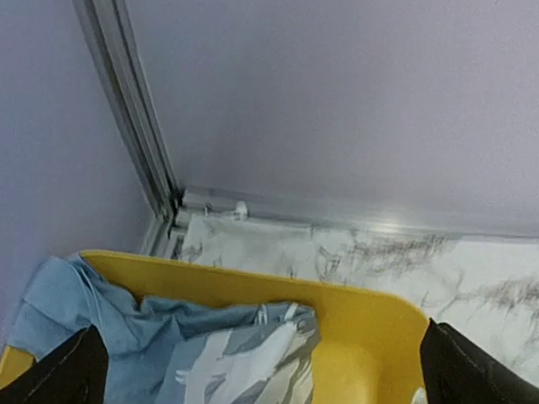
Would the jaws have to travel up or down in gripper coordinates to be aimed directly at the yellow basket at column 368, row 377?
down

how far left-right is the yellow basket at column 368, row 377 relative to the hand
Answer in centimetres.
9.8 centimetres to the right

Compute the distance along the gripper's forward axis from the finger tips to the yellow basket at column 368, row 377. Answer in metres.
0.129 metres

